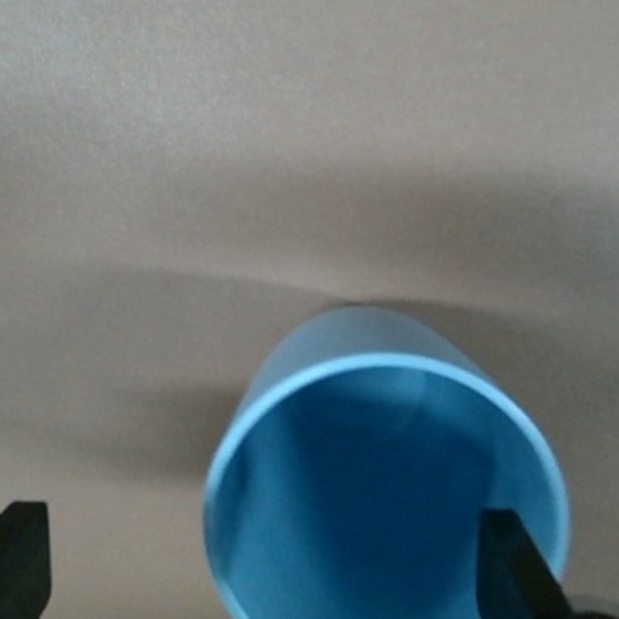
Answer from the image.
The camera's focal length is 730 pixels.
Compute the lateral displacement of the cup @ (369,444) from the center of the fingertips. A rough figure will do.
Best guess: 3 centimetres to the right.
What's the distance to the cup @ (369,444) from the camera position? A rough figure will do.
Depth: 25 centimetres.
